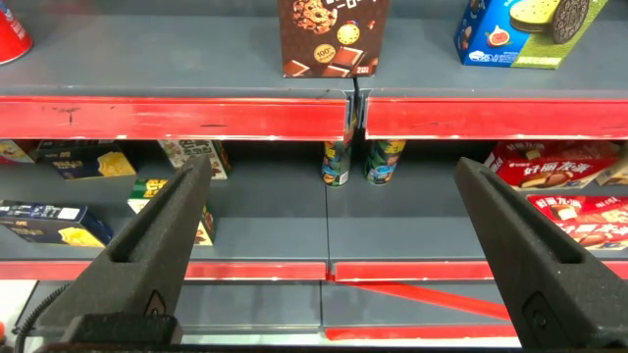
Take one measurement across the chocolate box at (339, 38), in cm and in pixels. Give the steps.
Actual size ≈ 9.0 cm
Opposite edges: (281, 38), (382, 38)
Apparent size = 382 - 281 = 101 px
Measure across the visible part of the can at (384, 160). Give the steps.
Actual size ≈ 6.1 cm
Opposite edges: (368, 155), (397, 164)
Apparent size = √((397 - 368)² + (164 - 155)²) = 30 px
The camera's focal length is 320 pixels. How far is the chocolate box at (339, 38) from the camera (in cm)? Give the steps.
Distance = focal length · actual size / apparent size = 320 · 9.0 / 101 = 28.5 cm
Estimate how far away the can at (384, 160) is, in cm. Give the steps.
Distance = focal length · actual size / apparent size = 320 · 6.1 / 30 = 65.1 cm
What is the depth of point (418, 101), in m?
0.299
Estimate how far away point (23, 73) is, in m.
0.310
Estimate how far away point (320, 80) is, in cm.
31.1
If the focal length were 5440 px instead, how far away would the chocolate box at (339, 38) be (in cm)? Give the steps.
Distance = focal length · actual size / apparent size = 5440 · 9.0 / 101 = 484.8 cm
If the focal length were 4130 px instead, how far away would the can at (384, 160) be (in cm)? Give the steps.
Distance = focal length · actual size / apparent size = 4130 · 6.1 / 30 = 839.8 cm
